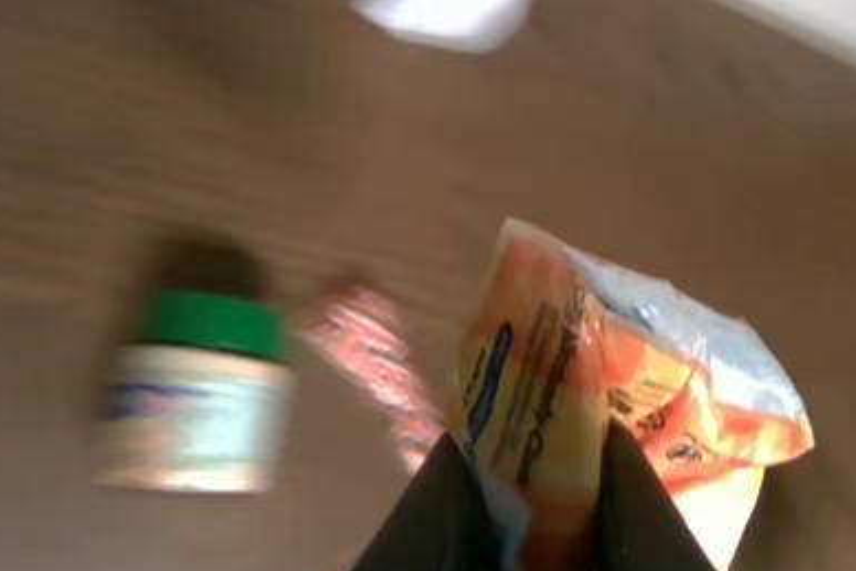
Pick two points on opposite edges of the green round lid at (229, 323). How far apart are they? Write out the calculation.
Actual span ≈ 5.8 cm
Endpoints: (146, 312), (279, 331)
Span in the image = √((279 - 146)² + (331 - 312)²) = 134 px
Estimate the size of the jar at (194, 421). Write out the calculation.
Actual span ≈ 8.2 cm
Endpoints: (186, 489), (210, 295)
Span in the image = √((210 - 186)² + (489 - 295)²) = 195 px
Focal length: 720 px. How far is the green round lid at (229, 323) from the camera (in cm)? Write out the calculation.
Depth = focal length × actual span / span in the image = 720 × 5.8 / 134 = 31.2 cm
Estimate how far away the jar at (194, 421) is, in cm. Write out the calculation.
Depth = focal length × actual span / span in the image = 720 × 8.2 / 195 = 30.3 cm
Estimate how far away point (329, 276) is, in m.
0.418
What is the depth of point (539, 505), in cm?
7.5
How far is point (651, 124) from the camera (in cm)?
61.6
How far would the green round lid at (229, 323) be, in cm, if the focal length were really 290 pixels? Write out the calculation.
Depth = focal length × actual span / span in the image = 290 × 5.8 / 134 = 12.6 cm
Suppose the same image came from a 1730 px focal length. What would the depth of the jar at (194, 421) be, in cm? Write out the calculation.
Depth = focal length × actual span / span in the image = 1730 × 8.2 / 195 = 72.7 cm
